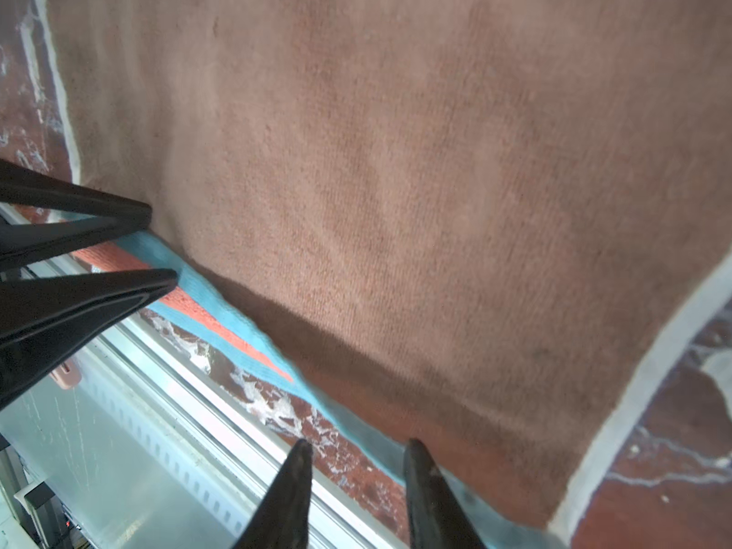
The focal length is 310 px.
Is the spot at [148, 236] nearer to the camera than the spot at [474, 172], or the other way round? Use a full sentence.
Of the spot at [474, 172] and the spot at [148, 236], the shallower in depth is the spot at [474, 172].
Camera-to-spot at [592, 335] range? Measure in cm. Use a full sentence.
From the viewpoint of this photo, the spot at [592, 335] is 9.3 cm away.
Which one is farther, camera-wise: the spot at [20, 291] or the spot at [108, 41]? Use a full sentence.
In this photo, of the spot at [20, 291] and the spot at [108, 41], the more distant one is the spot at [108, 41].
